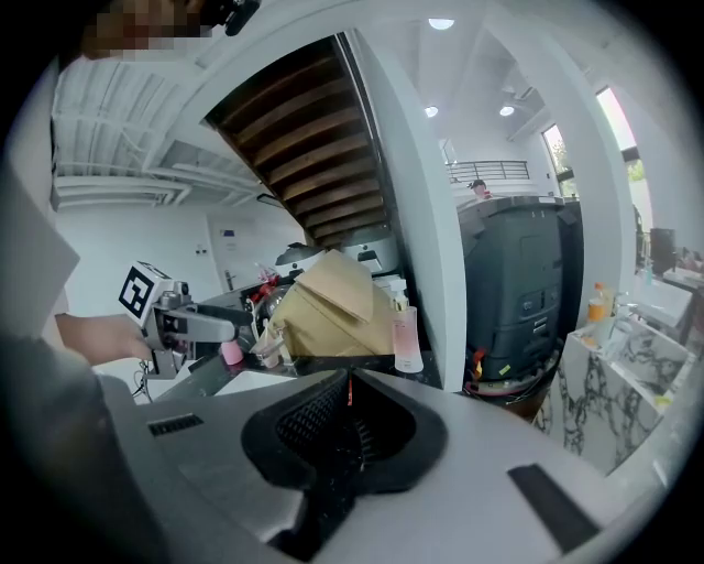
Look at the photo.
Operator: Find the depth of point (x=239, y=299). (in feet)
Robot: 3 feet
Operator: Measure how far point (x=468, y=169) and point (x=370, y=268) are from each other. (in feet)
Robot: 18 feet
Operator: What's the straight distance from point (x=311, y=239) over to point (x=257, y=224) in feet?
Robot: 5 feet
Operator: Which is the closer of the two, point (x=370, y=268) or point (x=311, y=239)?
Robot: Point (x=370, y=268)
Operator: What is the depth value of point (x=468, y=169) in feet?
Robot: 13 feet
Operator: Point (x=239, y=299) and point (x=352, y=274): distance in feet?
Robot: 2 feet
